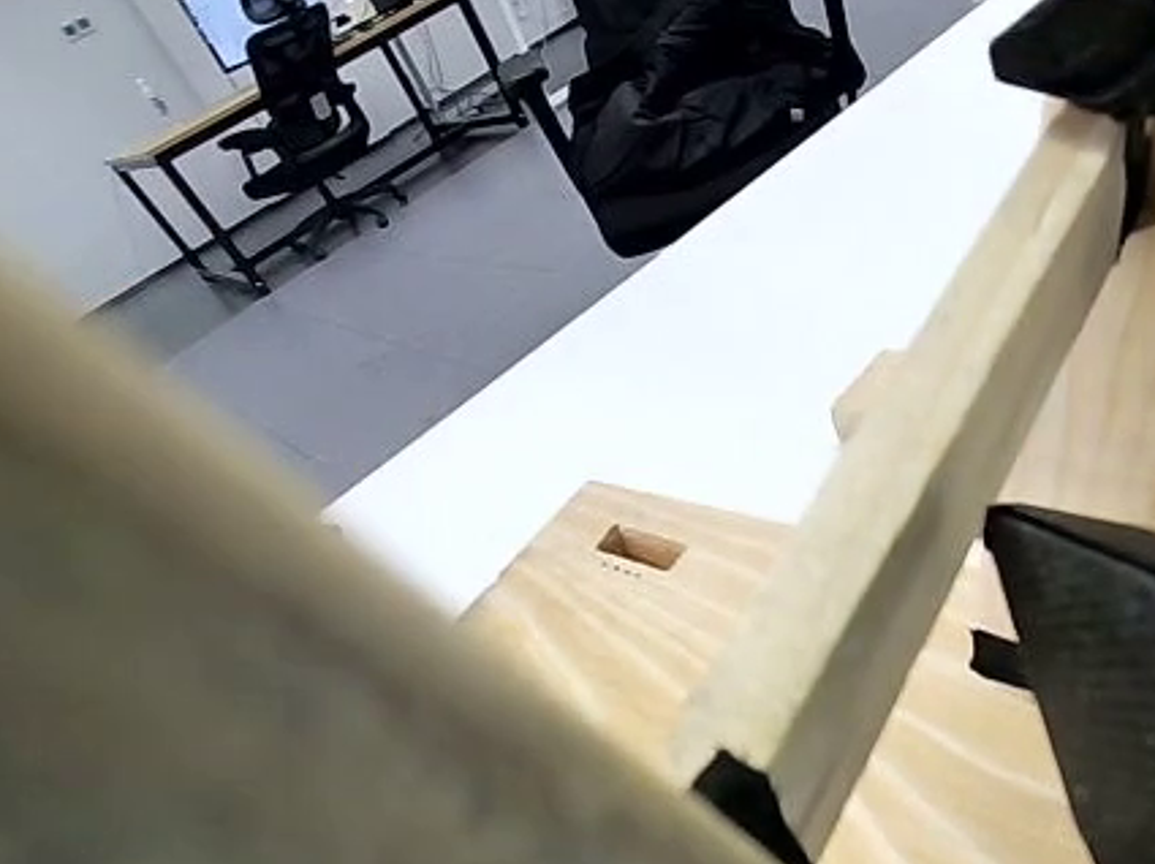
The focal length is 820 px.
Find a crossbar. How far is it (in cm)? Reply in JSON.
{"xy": [938, 490], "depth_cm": 8.2}
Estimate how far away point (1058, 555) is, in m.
0.077
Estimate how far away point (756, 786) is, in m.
0.066
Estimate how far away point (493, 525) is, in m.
0.404
